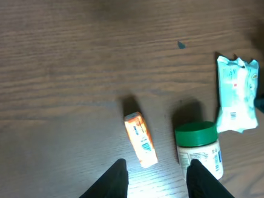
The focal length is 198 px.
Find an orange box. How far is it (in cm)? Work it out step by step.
Pixel: (140, 139)
Endpoints: (130, 114), (151, 165)
Size in the image = √((151 - 130)² + (165 - 114)²) = 55 px
True size ≈ 7.8 cm
Depth = focal length × true size / size in the image = 198 × 7.8 / 55 = 28.1 cm
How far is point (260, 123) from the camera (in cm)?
38.1
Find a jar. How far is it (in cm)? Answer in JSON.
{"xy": [200, 149], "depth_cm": 28.4}
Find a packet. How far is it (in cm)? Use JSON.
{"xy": [236, 94], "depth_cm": 34.5}
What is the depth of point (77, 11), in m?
0.302
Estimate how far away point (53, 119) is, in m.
0.301
